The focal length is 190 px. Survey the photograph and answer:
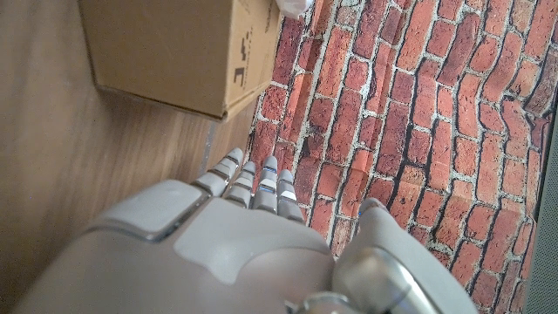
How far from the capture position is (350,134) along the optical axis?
53.1 centimetres

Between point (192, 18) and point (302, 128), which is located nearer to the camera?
point (192, 18)

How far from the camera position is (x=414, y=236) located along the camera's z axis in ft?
1.789

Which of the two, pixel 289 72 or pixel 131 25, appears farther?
pixel 289 72

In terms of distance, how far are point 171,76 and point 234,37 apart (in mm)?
34

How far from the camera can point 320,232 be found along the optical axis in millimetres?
545

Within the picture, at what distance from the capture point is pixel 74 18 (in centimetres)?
8.2

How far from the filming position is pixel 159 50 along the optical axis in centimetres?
8.7

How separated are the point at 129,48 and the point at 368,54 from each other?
0.600 metres

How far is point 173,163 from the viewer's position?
183 mm

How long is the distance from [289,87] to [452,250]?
61.2 cm

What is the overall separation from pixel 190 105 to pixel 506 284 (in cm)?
86.1

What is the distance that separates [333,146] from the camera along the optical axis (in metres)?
0.535

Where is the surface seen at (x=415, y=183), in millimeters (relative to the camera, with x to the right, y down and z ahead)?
(358, 49, 523)

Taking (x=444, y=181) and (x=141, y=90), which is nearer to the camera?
(x=141, y=90)

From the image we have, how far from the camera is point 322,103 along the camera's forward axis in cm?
53.3

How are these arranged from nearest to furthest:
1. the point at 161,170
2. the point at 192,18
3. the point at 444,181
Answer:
1. the point at 192,18
2. the point at 161,170
3. the point at 444,181

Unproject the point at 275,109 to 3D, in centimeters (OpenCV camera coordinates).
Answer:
(-2.1, -13.8, 53.2)

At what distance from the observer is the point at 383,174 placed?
529 mm

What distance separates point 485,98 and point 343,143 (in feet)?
1.484

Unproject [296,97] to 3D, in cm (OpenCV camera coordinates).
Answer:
(4.0, -17.1, 53.8)

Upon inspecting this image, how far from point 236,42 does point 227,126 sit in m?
0.242

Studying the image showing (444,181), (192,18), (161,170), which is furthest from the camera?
(444,181)
